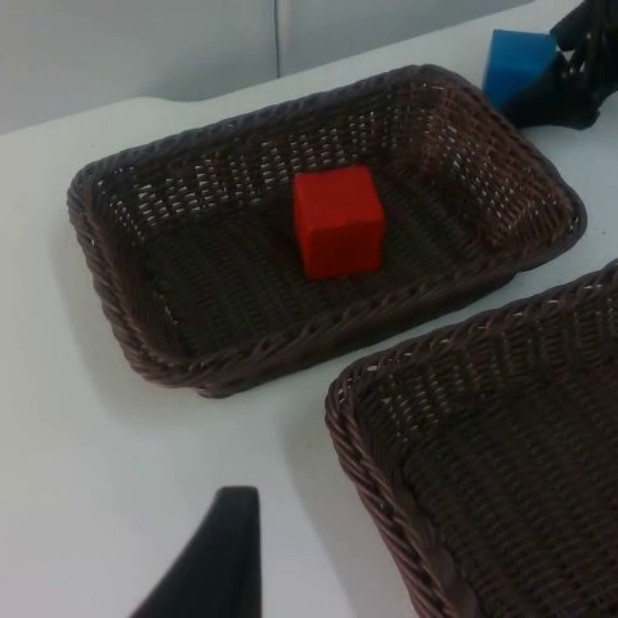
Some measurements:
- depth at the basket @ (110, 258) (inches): 18.5
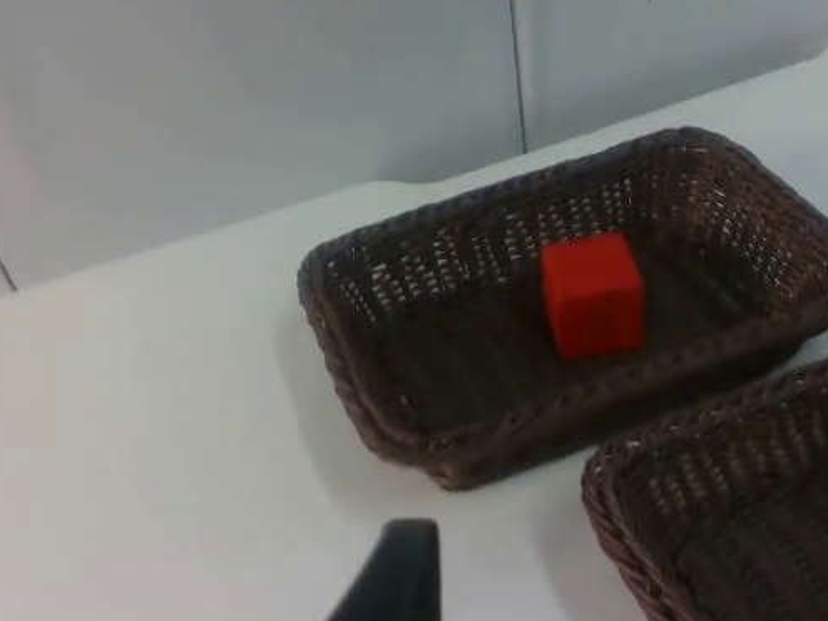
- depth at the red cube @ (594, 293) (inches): 22.3
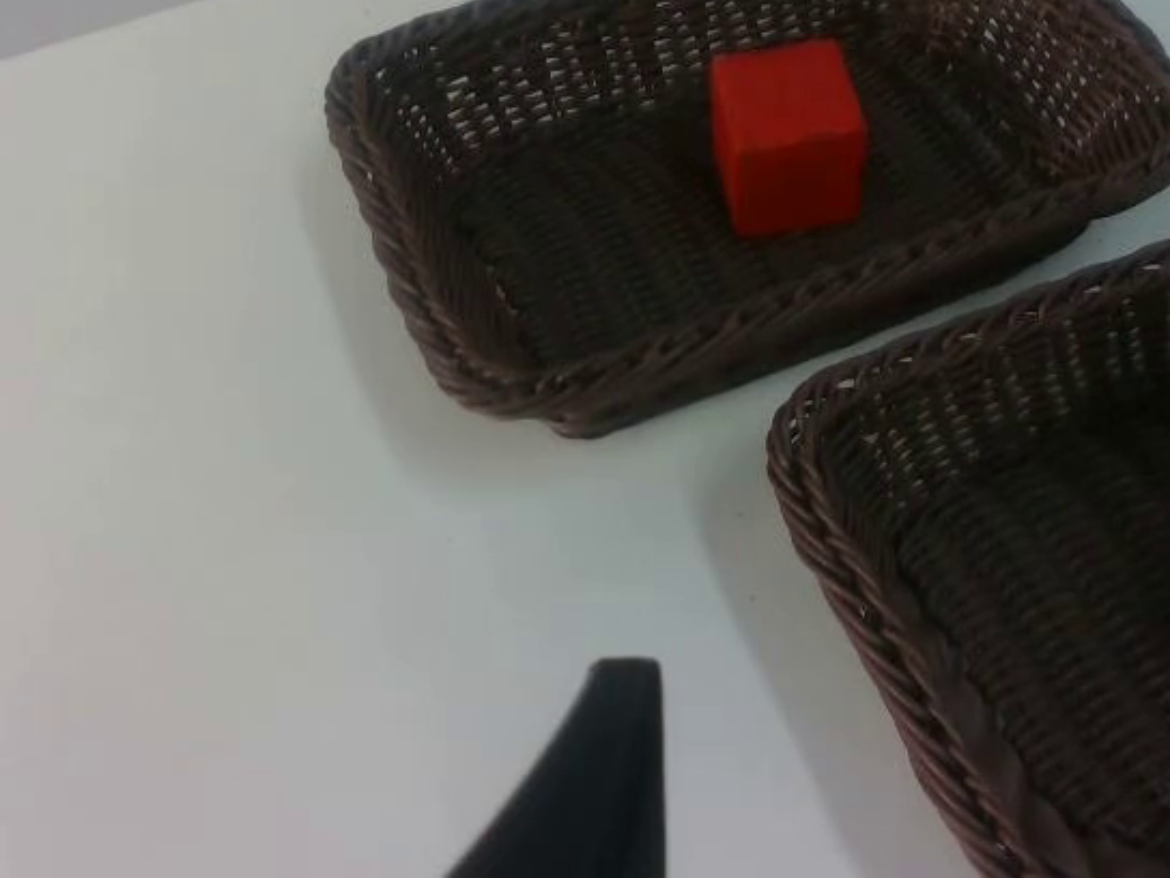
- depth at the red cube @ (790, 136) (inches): 18.6
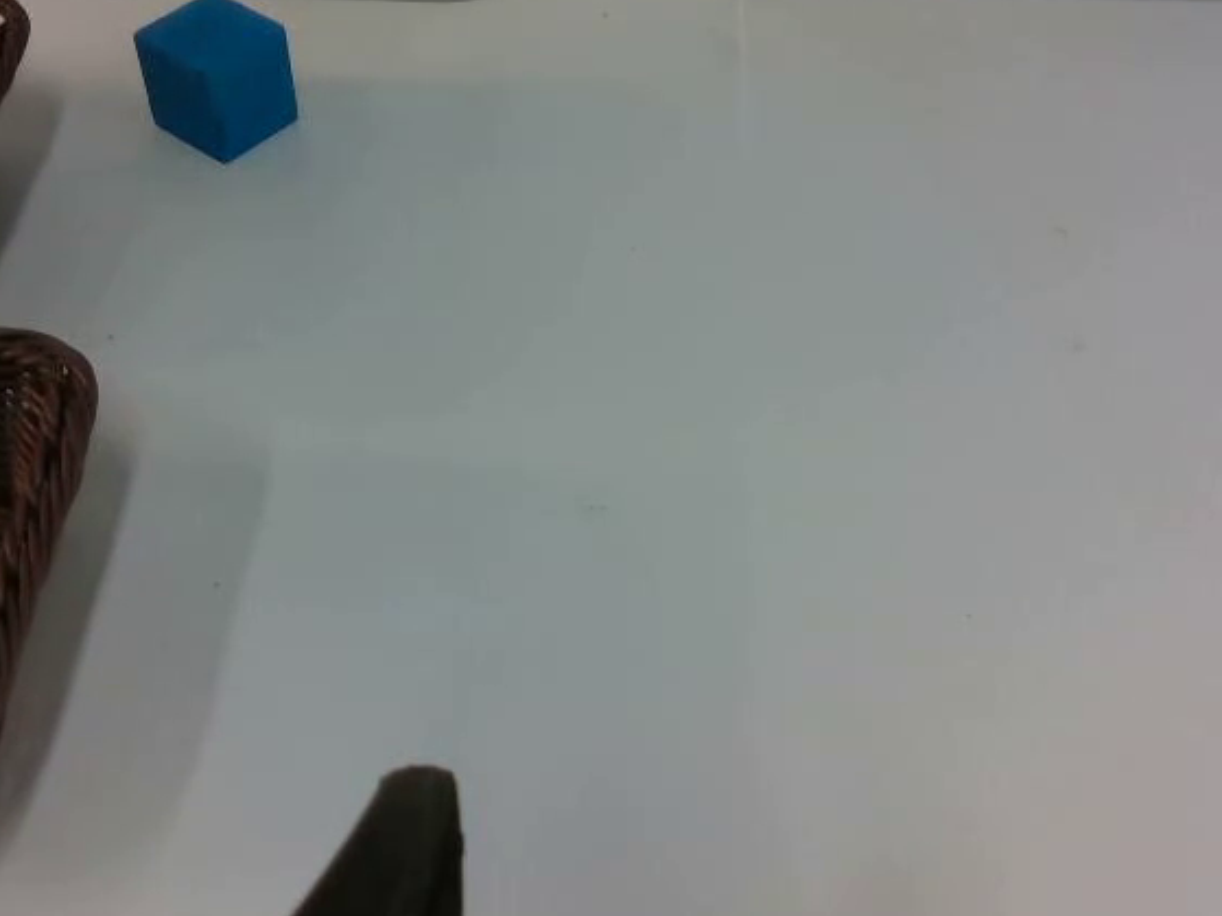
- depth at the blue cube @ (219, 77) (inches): 23.4
